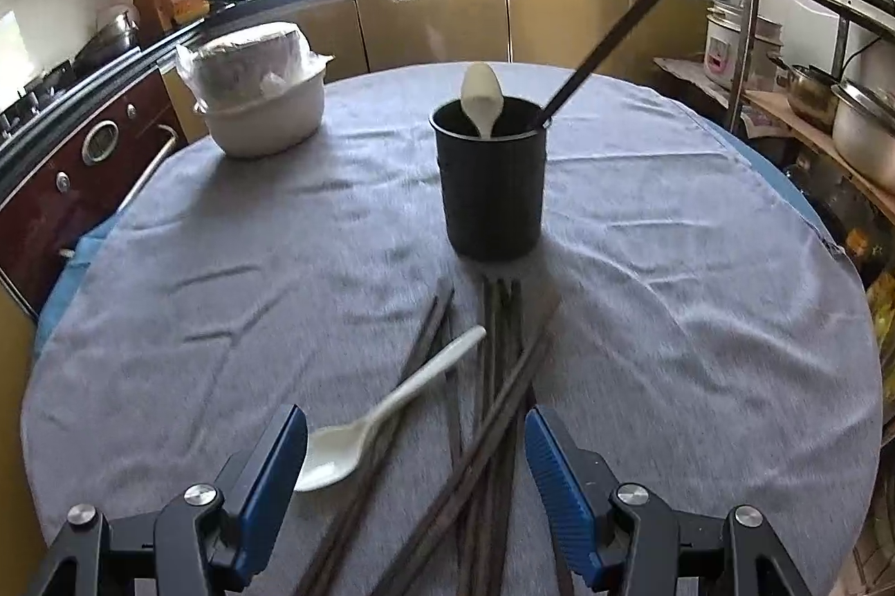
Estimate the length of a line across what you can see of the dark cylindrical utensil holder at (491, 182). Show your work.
True size ≈ 7.1 cm
Opposite edges: (440, 182), (543, 176)
Apparent size = √((543 - 440)² + (182 - 176)²) = 103 px
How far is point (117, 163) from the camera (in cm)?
54.8
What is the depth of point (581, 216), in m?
0.334
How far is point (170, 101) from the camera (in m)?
0.724
